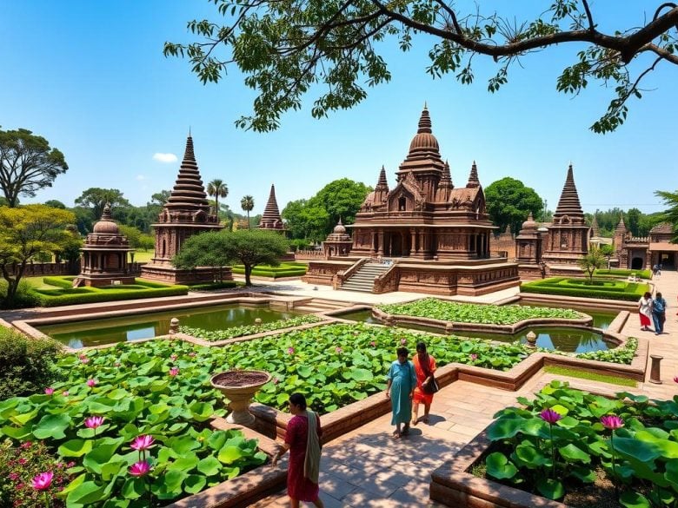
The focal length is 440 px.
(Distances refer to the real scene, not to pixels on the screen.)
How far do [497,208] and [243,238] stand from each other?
2031 inches

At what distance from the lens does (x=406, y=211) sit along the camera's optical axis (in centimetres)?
3055

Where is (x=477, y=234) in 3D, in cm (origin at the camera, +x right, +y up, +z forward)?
(989, 142, 3031)

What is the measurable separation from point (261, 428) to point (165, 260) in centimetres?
2985

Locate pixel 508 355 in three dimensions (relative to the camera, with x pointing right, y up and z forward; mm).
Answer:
(4156, -2497, 10392)

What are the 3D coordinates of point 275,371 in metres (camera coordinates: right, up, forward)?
(-1.29, -2.42, 9.15)

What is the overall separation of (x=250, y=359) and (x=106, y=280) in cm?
2366

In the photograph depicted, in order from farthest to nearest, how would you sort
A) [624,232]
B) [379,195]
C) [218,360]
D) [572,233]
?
1. [624,232]
2. [572,233]
3. [379,195]
4. [218,360]

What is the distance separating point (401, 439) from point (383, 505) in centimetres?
172

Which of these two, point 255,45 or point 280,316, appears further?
point 280,316

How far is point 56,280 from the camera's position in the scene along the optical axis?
30614 millimetres

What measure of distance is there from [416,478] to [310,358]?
4.96 metres

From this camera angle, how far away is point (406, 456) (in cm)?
589

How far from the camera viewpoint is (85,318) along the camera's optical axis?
1888 cm

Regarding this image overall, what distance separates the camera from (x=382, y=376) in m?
8.56

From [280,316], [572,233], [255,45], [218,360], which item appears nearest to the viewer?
[255,45]

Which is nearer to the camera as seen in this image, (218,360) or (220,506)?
(220,506)

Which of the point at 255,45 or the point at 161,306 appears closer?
the point at 255,45

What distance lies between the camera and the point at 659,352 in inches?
454

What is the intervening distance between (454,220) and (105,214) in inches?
993

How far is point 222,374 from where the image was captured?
281 inches

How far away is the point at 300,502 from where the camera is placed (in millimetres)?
4911

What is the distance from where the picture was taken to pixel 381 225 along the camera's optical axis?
3116 centimetres
